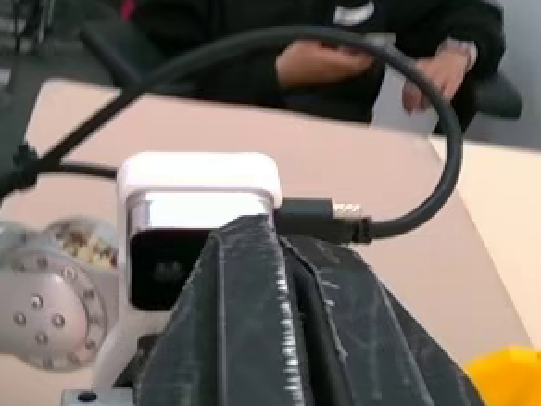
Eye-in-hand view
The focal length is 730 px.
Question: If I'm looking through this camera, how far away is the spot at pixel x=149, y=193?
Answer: 215 millimetres

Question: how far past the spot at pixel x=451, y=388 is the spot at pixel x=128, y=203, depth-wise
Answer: 151 millimetres

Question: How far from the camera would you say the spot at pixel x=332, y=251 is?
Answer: 82 millimetres

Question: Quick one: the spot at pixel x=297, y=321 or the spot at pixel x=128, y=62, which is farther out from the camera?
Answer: the spot at pixel x=128, y=62

